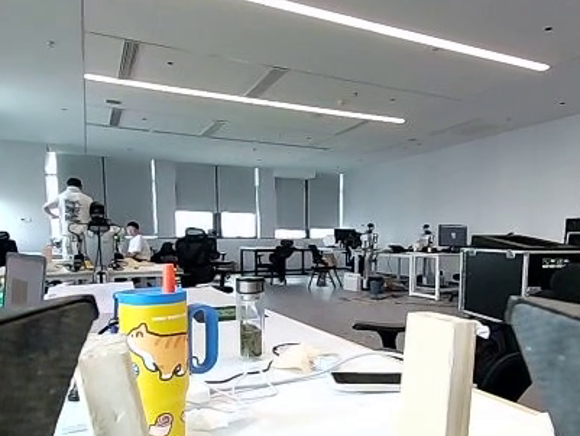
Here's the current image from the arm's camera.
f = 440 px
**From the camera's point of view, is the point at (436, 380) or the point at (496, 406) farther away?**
point at (496, 406)

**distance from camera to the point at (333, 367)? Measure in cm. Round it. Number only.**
83

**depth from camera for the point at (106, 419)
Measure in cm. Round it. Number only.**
14

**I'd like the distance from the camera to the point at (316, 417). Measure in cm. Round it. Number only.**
62

